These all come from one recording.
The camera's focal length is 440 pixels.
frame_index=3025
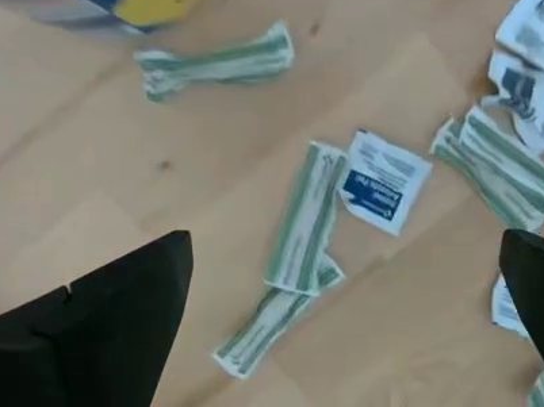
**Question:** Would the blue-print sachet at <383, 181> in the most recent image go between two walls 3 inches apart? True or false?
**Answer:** True

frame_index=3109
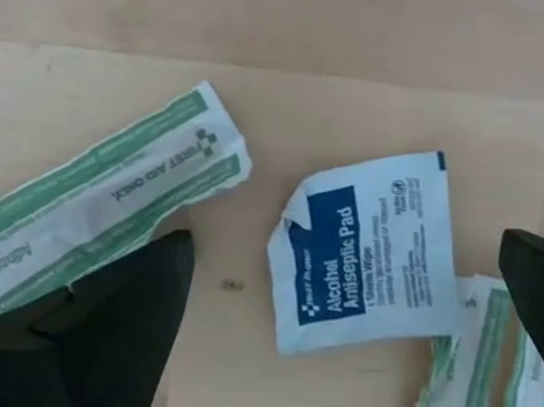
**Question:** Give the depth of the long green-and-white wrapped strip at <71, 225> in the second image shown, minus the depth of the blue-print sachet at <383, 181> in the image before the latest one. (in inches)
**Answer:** -5.9

